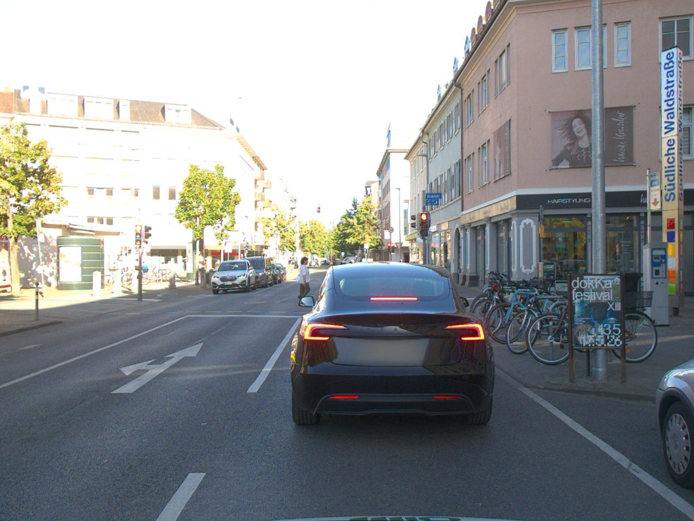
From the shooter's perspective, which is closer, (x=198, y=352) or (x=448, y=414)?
(x=448, y=414)

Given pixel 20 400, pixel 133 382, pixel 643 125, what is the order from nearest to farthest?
pixel 20 400, pixel 133 382, pixel 643 125

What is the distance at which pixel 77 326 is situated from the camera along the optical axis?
1779 centimetres

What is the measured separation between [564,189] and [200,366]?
1984 cm

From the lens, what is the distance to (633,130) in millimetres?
25737

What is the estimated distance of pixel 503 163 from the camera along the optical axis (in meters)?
29.5

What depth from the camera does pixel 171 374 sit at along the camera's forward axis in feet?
30.7

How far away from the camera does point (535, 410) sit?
7026 mm

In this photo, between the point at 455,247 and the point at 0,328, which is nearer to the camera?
the point at 0,328

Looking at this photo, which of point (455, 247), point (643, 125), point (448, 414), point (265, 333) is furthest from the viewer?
point (455, 247)

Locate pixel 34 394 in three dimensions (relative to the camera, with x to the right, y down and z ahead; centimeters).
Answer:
(-370, 151, 841)

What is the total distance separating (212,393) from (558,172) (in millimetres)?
21540

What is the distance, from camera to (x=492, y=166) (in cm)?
3200

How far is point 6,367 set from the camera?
10.8 meters

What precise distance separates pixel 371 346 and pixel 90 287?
3406 cm

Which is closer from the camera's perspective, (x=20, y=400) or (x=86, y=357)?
(x=20, y=400)

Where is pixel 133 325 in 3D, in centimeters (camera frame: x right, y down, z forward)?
(-521, 151, 1728)

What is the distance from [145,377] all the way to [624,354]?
661 cm

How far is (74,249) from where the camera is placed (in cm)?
3653

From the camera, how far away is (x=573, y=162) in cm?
2650

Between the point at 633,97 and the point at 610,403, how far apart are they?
21.3m

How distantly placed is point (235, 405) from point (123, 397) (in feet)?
4.53

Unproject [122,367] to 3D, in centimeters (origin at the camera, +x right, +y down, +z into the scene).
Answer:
(-322, 146, 1018)
